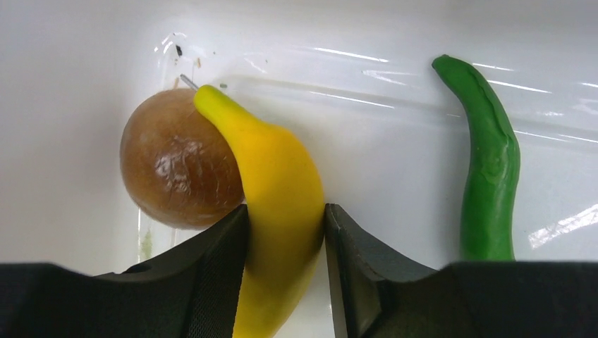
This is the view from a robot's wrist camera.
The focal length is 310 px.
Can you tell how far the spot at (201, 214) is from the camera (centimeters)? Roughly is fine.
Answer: 14 centimeters
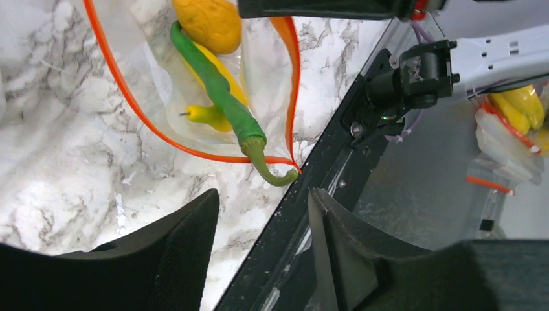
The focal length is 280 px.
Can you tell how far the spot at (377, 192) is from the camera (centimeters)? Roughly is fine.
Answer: 51 centimeters
